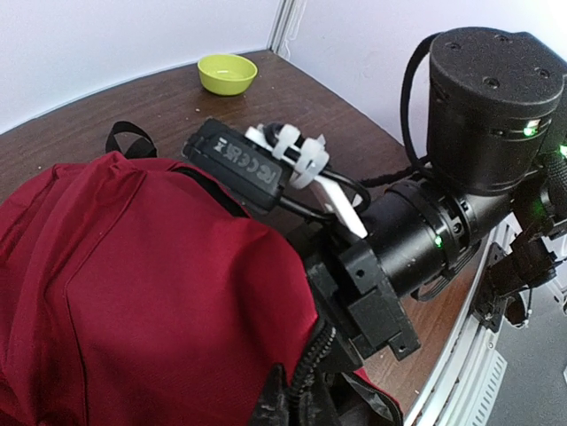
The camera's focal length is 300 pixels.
How much extra distance from the camera does the surface at (166, 14) have compared with the surface at (351, 224)?
[A] 56.0 cm
[B] 31.3 cm
[C] 100.0 cm
-> B
How much extra distance from the camera does the surface at (79, 34) have compared with the surface at (467, 116)?
[A] 26.1 cm
[B] 52.8 cm
-> A
How much extra distance from the camera does the surface at (260, 63) have compared with the surface at (513, 310)?
[A] 15.4 cm
[B] 22.4 cm
-> B
Next, the distance between the surface at (513, 310) and the surface at (351, 224).
[A] 49.3 cm
[B] 93.9 cm
[C] 25.9 cm
-> A
